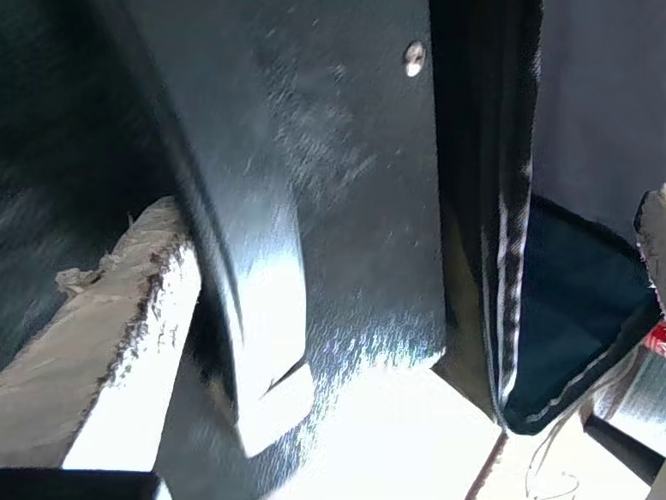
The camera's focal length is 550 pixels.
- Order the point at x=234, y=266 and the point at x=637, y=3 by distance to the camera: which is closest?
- The point at x=234, y=266
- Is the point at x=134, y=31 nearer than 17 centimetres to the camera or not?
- Yes
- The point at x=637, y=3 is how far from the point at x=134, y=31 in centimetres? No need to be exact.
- 29 centimetres
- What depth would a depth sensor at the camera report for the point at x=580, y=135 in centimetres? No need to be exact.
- 37 centimetres
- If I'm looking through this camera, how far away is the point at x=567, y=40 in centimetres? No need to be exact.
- 34 centimetres
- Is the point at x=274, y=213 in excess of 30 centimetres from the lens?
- No
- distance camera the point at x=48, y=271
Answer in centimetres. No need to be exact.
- 13 centimetres
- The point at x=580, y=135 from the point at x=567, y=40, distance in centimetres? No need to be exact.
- 7 centimetres
